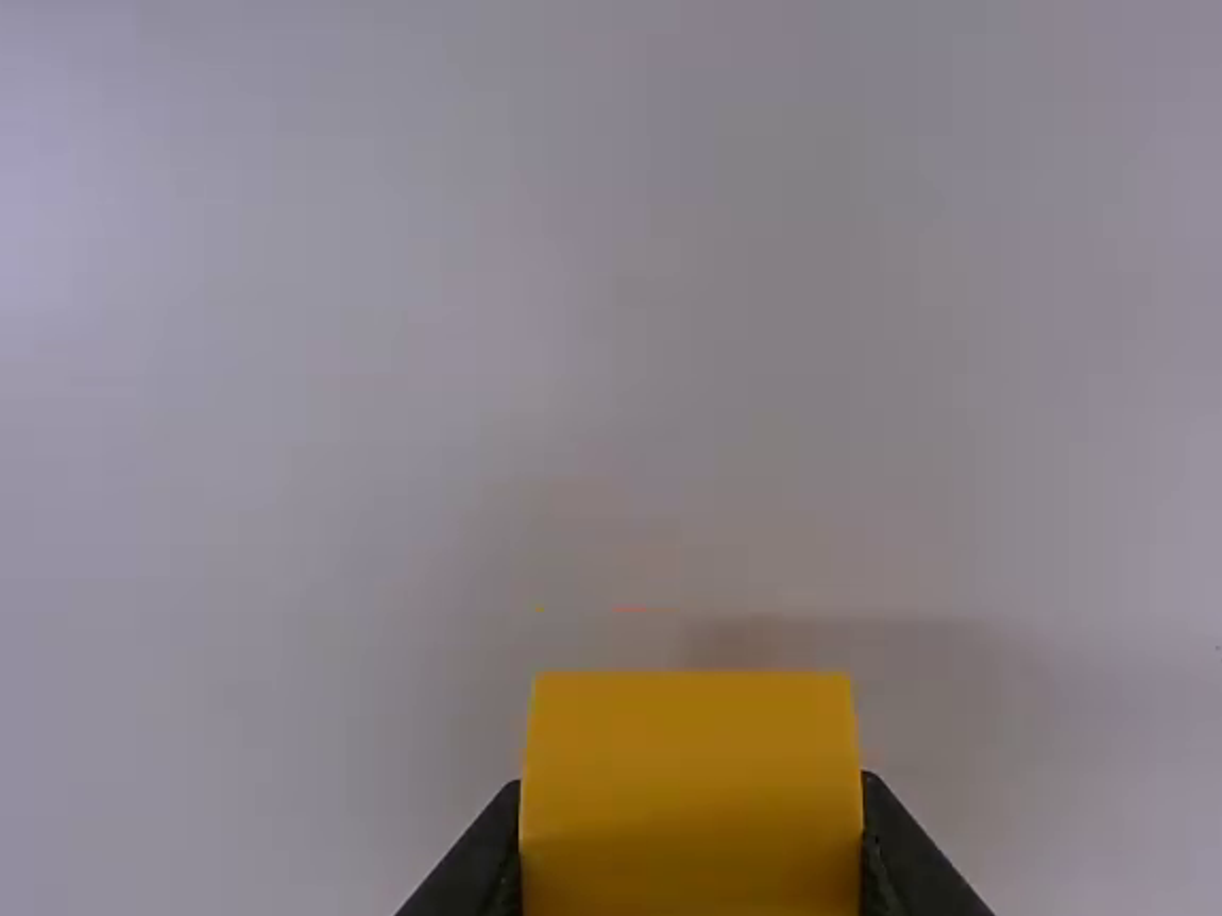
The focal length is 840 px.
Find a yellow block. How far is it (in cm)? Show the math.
Location: (691, 817)
Opposite edges: (521, 846), (857, 846)
Apparent size = 857 − 521 = 336 px
True size ≈ 3.1 cm
Distance from the camera = focal length × true size ÷ apparent size = 840 × 3.1 ÷ 336 = 7.8 cm
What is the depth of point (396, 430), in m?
0.10
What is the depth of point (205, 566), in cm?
10.4
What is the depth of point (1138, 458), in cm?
9.7
